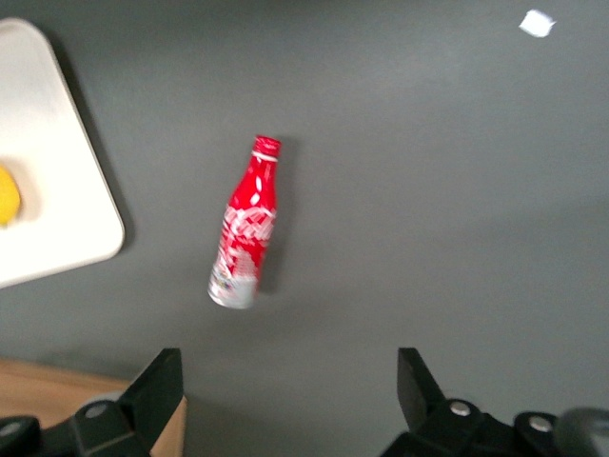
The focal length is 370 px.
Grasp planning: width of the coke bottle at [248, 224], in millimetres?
50
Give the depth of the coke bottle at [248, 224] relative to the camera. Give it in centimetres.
37.4
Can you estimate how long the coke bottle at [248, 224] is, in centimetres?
18.5
